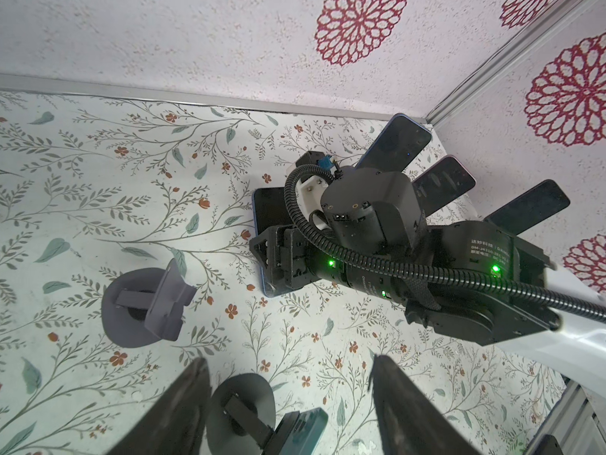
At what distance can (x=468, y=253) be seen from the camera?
0.195 m

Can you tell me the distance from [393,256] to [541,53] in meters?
0.762

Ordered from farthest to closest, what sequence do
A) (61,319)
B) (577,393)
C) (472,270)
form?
1. (577,393)
2. (61,319)
3. (472,270)

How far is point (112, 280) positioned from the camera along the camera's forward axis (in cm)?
28.9

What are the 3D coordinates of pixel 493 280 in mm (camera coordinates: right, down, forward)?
(127, 33, 175)

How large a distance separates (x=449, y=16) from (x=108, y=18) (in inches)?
23.36

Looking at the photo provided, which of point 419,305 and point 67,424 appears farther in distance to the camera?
point 67,424

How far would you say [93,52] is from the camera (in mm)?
347

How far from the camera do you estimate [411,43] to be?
54.4 cm

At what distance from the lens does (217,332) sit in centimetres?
32.0

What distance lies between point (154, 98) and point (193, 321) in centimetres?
33.1

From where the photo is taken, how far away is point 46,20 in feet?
0.976

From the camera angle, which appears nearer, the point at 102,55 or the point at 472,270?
the point at 472,270

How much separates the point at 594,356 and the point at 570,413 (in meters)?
0.640

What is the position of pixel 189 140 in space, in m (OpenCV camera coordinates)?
(-0.182, -0.128, 0.397)

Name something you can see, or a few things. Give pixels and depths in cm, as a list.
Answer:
- dark round stand (224, 393): 29.9 cm

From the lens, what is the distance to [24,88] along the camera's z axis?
0.317 meters

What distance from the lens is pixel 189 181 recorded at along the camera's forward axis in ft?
1.225
